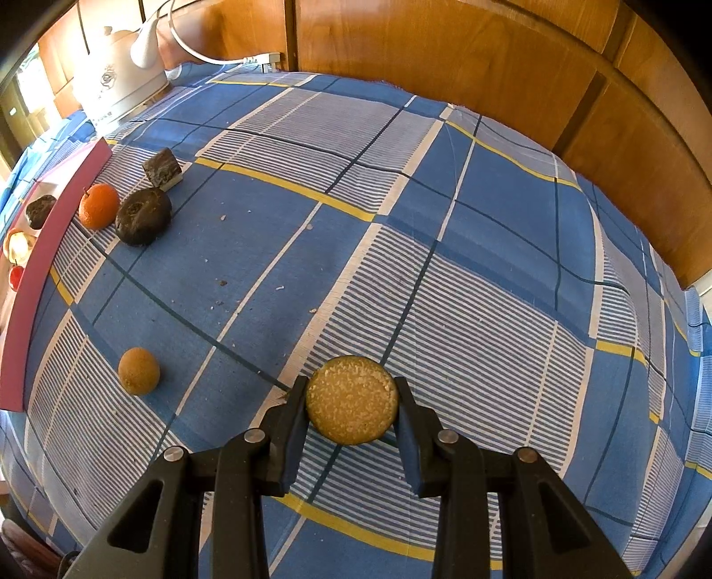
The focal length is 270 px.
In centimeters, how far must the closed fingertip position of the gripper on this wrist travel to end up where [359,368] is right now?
2.9

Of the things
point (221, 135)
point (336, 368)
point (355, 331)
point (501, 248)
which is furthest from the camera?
point (221, 135)

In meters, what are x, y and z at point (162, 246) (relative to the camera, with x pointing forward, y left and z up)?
(0.148, 0.126, 0.044)

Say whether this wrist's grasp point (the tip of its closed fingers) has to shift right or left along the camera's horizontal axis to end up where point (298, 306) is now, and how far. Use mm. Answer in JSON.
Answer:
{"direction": "left", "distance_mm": 28}

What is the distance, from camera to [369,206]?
0.17 metres

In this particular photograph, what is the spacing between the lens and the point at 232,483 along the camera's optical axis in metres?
0.06

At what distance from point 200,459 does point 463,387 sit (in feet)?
0.39

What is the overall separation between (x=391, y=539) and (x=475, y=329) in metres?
0.12

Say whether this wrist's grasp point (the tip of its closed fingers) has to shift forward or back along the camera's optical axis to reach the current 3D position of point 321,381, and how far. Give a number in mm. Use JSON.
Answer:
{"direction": "back", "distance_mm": 27}

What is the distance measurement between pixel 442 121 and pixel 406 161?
0.09m

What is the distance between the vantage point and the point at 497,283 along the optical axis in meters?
0.15

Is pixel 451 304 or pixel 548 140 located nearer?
pixel 451 304

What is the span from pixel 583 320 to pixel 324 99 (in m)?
0.31

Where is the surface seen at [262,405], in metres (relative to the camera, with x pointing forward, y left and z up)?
(0.118, 0.041, -0.044)

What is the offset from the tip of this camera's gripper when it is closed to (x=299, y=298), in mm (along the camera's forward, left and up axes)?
(11, 27, 43)

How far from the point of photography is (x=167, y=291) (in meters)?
0.14

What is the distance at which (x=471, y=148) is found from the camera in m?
0.20

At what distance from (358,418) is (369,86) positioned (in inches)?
13.15

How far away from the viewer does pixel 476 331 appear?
13.8 cm

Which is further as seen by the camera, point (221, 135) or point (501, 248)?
point (221, 135)

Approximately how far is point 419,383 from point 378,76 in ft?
1.20

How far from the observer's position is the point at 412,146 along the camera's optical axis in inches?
7.61

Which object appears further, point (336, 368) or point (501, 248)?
point (501, 248)

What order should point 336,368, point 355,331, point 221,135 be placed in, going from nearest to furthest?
point 336,368 < point 355,331 < point 221,135

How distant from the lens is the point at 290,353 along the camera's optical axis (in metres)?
0.13

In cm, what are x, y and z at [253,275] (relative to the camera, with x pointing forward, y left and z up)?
(14.4, 5.3, 2.0)

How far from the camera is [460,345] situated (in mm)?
135
